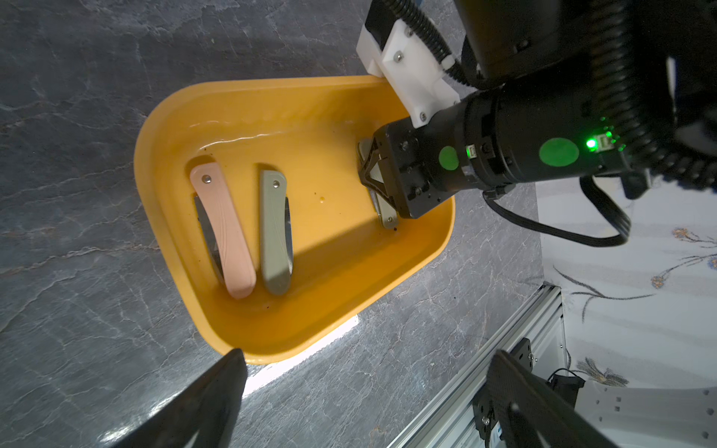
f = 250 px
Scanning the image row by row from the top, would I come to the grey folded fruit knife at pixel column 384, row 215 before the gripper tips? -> Yes.
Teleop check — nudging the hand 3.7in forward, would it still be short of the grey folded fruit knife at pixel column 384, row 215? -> yes
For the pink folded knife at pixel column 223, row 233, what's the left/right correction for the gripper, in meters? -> It's 0.106m to the left.
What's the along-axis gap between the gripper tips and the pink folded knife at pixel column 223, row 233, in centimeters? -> 10.4cm.
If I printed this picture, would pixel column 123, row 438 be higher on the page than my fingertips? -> No.
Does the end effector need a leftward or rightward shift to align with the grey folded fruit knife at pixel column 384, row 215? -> Looks like right.
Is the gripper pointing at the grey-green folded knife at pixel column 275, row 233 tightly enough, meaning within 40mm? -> no
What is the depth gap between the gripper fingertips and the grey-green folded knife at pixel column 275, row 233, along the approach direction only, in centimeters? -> 12.4cm in the pointing direction.
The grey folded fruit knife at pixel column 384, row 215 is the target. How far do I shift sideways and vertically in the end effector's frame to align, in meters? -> Go 0.025m to the right and 0.036m down.
